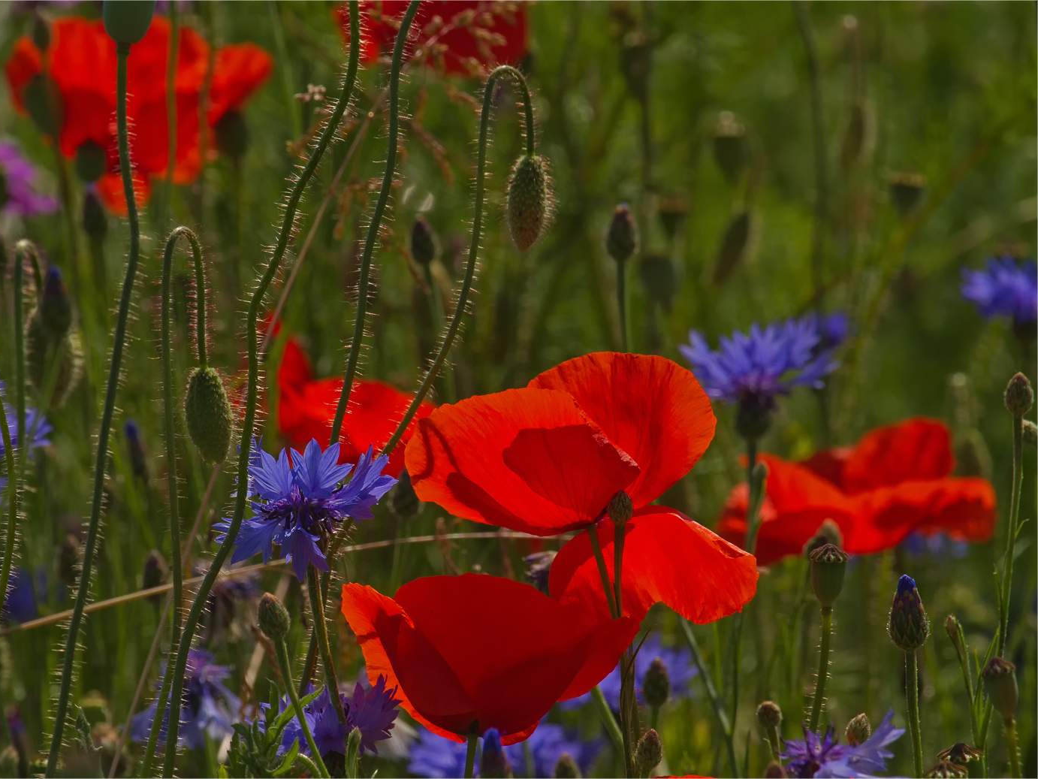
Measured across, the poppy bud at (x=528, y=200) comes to 0.9 cm.
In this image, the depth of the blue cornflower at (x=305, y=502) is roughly 38.7 cm.
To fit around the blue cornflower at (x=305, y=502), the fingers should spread 3.8 cm.
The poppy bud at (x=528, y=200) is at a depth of 41.5 cm.
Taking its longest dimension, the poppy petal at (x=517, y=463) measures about 4.8 cm.
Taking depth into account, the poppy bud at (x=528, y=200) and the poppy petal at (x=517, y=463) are 6.2 cm apart.
